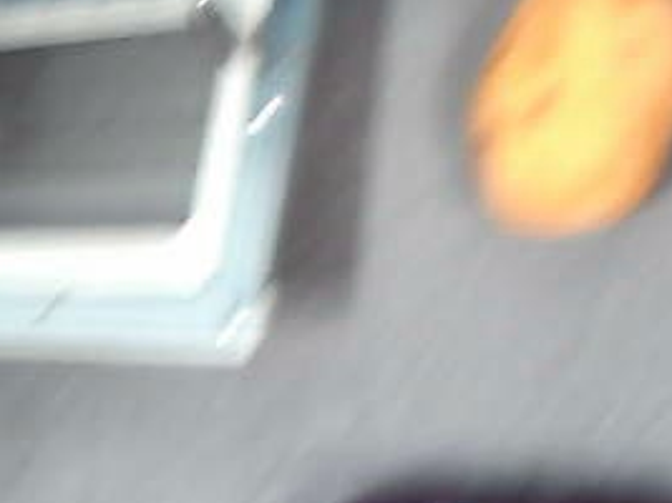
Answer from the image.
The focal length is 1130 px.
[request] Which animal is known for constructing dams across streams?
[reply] The beaver
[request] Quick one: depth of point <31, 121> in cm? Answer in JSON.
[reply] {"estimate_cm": 51.1}
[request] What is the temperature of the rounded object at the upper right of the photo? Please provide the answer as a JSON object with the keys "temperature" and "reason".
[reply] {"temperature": null, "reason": "The temperature of the object cannot be determined from the photo."}
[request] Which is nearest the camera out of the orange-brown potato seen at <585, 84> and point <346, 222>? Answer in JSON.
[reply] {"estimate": "orange-brown potato seen at <585, 84>"}
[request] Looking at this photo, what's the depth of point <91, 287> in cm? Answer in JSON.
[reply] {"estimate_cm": 41.5}
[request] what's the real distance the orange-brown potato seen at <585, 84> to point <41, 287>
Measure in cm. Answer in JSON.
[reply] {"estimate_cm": 21.0}
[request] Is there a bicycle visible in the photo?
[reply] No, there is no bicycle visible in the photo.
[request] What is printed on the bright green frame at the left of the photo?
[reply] The frame at the left is not bright green; it is white and pale blue.
